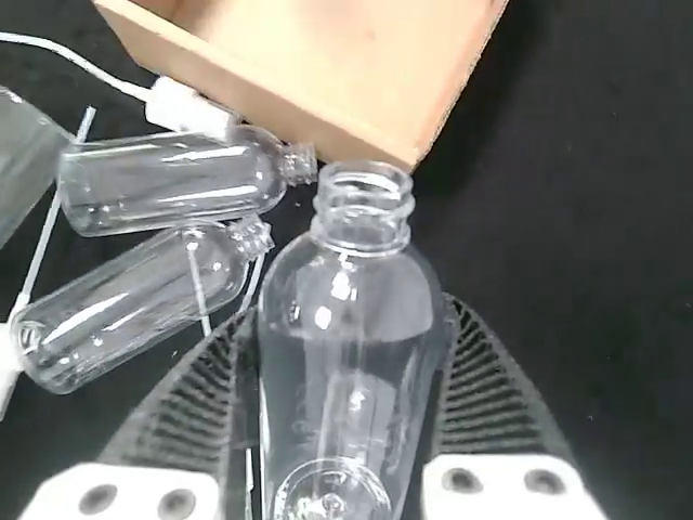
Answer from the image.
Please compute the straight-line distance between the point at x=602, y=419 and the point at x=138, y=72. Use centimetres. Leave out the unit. 29
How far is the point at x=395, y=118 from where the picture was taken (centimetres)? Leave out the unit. 26
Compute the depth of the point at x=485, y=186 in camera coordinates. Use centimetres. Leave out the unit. 26
